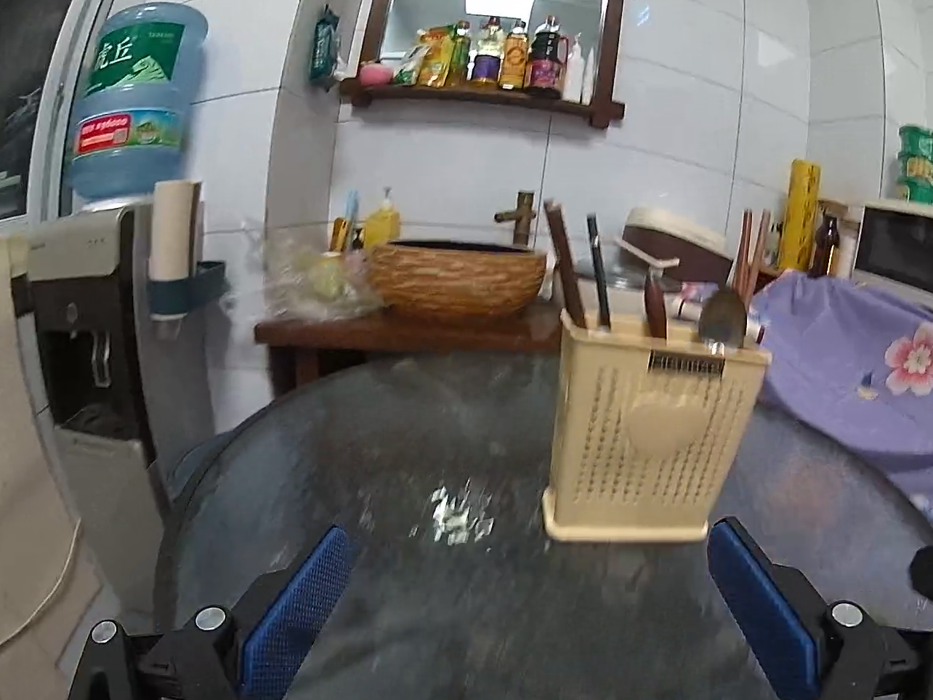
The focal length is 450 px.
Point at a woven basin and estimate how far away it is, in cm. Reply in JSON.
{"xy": [460, 277], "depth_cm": 79.7}
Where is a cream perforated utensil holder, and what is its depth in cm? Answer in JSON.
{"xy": [652, 426], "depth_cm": 28.6}
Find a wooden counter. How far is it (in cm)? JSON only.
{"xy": [402, 331], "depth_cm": 78.7}
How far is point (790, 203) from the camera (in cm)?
108.8
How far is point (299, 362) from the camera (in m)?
0.81
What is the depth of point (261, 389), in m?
0.85
